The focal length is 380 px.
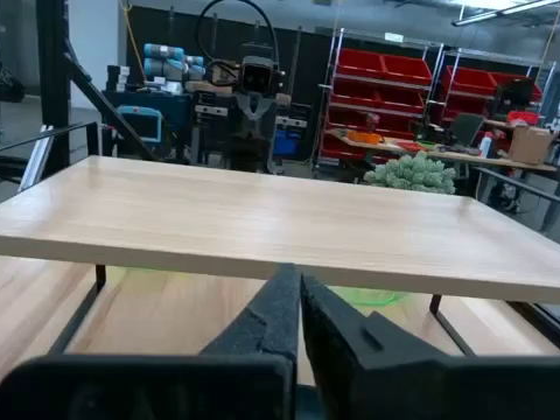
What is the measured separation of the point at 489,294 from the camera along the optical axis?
21.8cm

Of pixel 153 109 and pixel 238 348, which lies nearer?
pixel 238 348

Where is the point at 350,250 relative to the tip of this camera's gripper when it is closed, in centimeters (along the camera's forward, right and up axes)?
(11.9, 3.8, -0.5)

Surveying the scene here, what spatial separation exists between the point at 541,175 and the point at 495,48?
187.5cm

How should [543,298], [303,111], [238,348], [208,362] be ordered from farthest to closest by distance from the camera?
[303,111] > [543,298] > [238,348] > [208,362]

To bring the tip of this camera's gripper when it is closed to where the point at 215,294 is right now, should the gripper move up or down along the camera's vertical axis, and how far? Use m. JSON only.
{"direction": "down", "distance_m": 0.075}

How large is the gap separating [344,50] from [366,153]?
4.546 ft

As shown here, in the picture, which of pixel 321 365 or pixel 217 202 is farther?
pixel 217 202

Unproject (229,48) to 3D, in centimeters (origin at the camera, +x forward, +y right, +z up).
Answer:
(397.6, -54.1, 170.5)

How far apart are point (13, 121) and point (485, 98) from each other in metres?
5.05

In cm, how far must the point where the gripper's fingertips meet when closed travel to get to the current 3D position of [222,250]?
9.9

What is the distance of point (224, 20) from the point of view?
12.862 ft

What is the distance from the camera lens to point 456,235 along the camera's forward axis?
28.2cm

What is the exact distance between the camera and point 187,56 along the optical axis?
264.2 centimetres

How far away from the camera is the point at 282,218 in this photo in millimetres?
264

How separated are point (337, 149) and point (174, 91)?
1.98m

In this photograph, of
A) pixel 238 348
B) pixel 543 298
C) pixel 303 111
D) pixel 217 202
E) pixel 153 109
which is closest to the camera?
pixel 238 348

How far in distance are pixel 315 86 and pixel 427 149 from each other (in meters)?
1.62

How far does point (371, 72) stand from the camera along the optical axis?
3.80m

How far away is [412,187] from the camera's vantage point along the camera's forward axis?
2.090ft

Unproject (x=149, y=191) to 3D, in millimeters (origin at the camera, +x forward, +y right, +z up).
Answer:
(279, -98, 14)

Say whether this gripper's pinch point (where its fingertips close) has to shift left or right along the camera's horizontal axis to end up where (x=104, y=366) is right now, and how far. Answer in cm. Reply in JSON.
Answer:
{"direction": "left", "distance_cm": 2.0}

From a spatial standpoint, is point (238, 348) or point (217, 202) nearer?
point (238, 348)

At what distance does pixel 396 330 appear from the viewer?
6.7 cm

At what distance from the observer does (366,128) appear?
364.2cm

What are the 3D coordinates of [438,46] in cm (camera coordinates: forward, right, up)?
(393.4, 159.1, 165.7)

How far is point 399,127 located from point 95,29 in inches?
125.40
